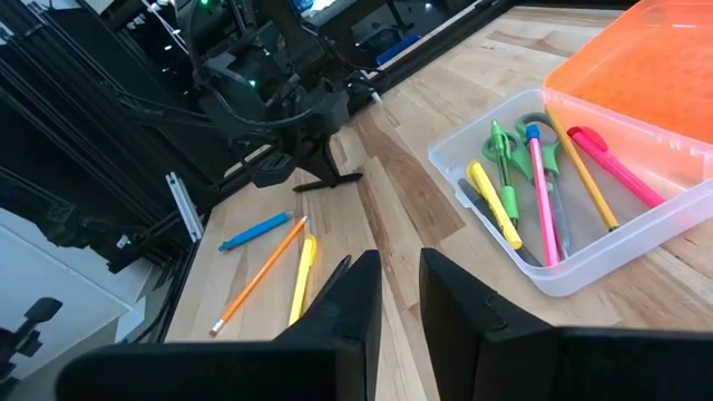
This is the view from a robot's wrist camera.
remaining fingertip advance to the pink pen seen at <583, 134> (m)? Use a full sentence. Depth-wise, along the approach, the pink pen seen at <583, 134> lies in front of the fingers by 0.214m.
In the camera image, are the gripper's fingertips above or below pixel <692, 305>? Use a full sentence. The gripper's fingertips appear above pixel <692, 305> in the camera image.
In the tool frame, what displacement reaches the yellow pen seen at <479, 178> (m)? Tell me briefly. You'd move 0.099m to the right, 0.043m down and 0.229m forward.
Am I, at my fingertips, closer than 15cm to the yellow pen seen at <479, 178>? no
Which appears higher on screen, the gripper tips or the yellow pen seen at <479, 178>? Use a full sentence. In the camera image, the yellow pen seen at <479, 178> appears higher than the gripper tips.
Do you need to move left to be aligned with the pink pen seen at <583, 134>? no
